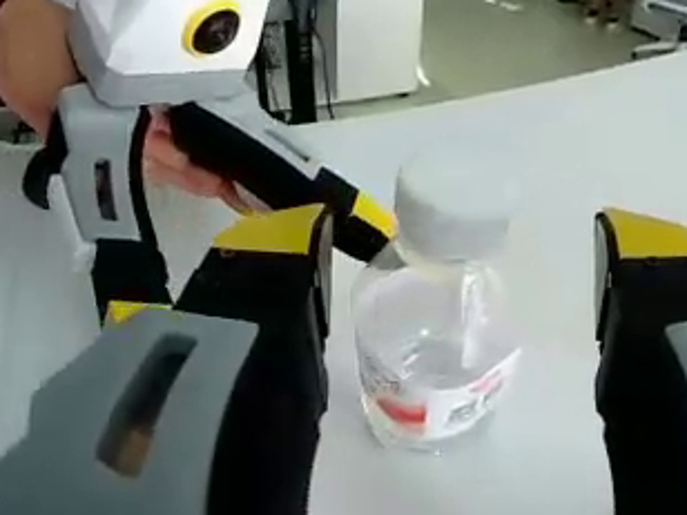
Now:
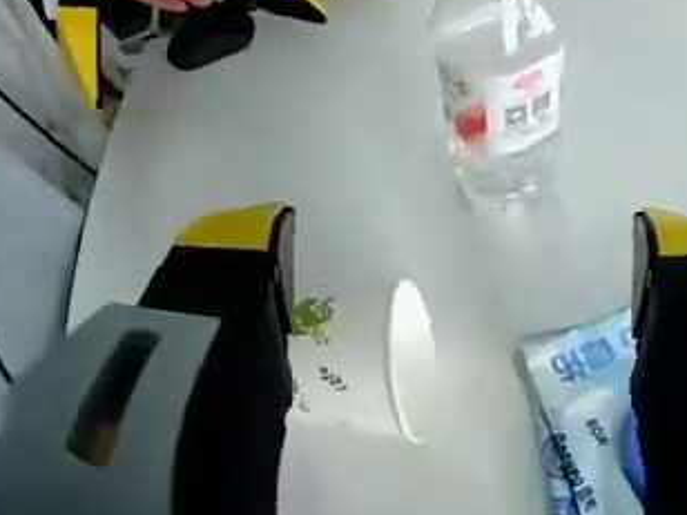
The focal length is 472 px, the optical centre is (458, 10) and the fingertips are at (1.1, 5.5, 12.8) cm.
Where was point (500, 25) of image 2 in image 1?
[458, 344]
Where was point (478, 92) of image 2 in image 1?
[419, 396]
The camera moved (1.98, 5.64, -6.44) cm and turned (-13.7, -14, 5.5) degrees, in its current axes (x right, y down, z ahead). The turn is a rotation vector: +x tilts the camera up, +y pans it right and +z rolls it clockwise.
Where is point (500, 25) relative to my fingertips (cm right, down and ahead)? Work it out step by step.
Match in image 1: (458, 344)
Lens distortion: too large to triangulate
Depth ~ 18.9 cm
Right of the camera = (x - centre x) * depth / focal length = (500 - 458) * 18.9 / 472 = 1.7 cm
Down from the camera = (y - centre y) * depth / focal length = (25 - 10) * 18.9 / 472 = 0.6 cm
Offset = (right, down, depth) - fingertips = (1.7, 0.6, 18.9) - (1.1, 5.5, 12.8) = (0.6, -4.9, 6.1) cm
Between the fingers? no
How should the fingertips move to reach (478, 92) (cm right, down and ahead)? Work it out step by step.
Match in image 1: (419, 396)
Lens distortion: too large to triangulate
Depth ~ 19.8 cm
Right of the camera = (x - centre x) * depth / focal length = (478 - 458) * 19.8 / 472 = 0.8 cm
Down from the camera = (y - centre y) * depth / focal length = (92 - 10) * 19.8 / 472 = 3.4 cm
Offset = (right, down, depth) - fingertips = (0.8, 3.4, 19.8) - (1.1, 5.5, 12.8) = (-0.3, -2.1, 7.0) cm
Between the fingers? no
